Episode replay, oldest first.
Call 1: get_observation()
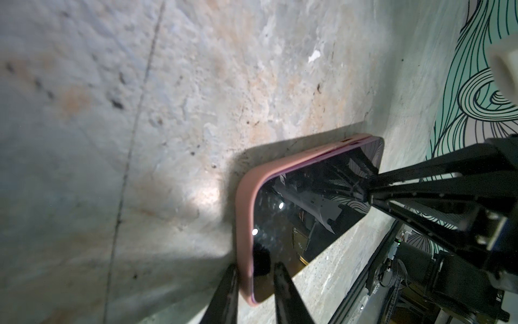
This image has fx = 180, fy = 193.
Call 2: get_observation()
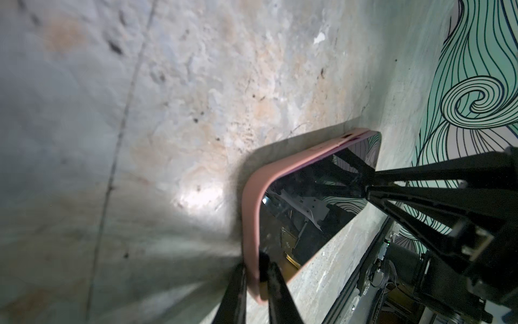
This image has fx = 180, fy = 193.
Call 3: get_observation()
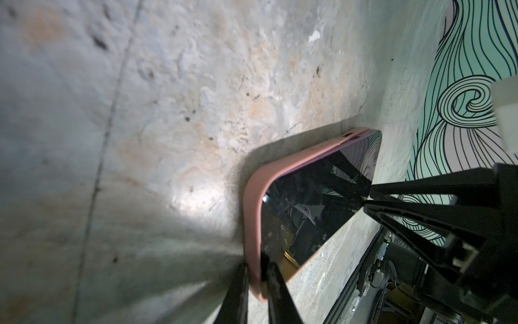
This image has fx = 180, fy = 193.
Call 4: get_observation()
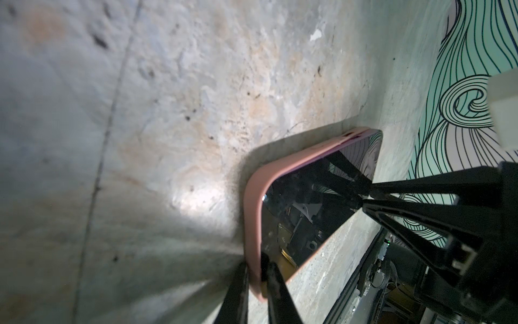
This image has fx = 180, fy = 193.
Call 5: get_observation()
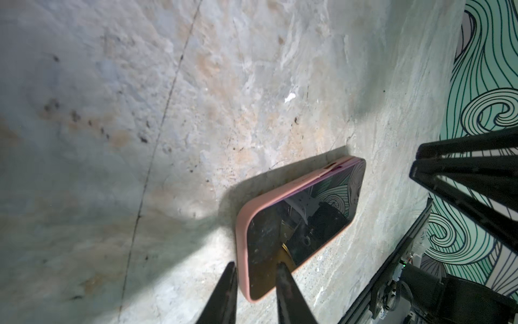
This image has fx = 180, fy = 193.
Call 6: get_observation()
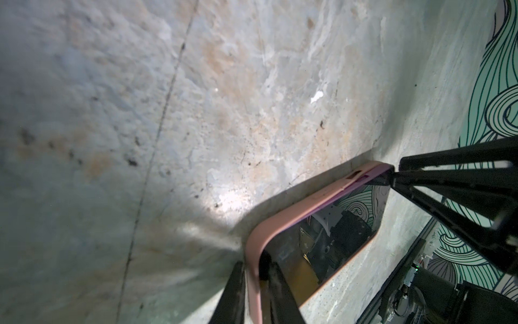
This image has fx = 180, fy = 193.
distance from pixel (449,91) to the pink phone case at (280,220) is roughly thirty-six centimetres
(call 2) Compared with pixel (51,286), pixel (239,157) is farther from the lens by three centimetres.
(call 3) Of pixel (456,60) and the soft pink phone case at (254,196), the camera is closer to the soft pink phone case at (254,196).
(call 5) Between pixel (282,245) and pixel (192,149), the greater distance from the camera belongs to pixel (282,245).
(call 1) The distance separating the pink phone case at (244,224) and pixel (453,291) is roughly forty-one centimetres.
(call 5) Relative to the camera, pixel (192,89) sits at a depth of nine centimetres.
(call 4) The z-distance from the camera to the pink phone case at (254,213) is eight centimetres.
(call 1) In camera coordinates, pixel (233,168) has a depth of eight centimetres.
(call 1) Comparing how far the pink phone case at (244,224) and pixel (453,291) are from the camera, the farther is pixel (453,291).
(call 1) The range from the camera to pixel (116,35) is five centimetres.
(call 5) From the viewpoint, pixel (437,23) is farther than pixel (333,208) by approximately thirteen centimetres.
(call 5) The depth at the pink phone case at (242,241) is eleven centimetres.
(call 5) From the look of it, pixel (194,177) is ten centimetres from the camera.
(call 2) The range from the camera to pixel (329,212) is thirteen centimetres.
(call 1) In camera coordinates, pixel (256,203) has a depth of eight centimetres.
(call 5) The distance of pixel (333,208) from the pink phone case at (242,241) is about nine centimetres.
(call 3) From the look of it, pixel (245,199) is eight centimetres from the camera.
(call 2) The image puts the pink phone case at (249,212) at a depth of eight centimetres.
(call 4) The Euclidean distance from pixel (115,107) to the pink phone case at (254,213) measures six centimetres.
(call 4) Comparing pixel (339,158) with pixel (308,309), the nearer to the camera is pixel (339,158).
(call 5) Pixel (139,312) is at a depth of nine centimetres.
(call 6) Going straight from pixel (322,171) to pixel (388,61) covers ten centimetres.
